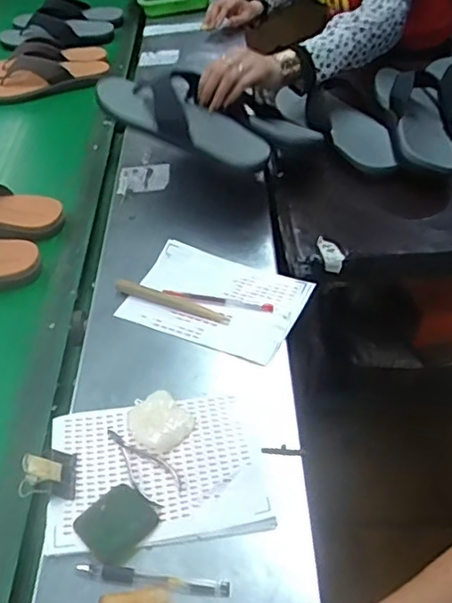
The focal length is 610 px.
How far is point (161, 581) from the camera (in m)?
0.521
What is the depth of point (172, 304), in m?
0.764
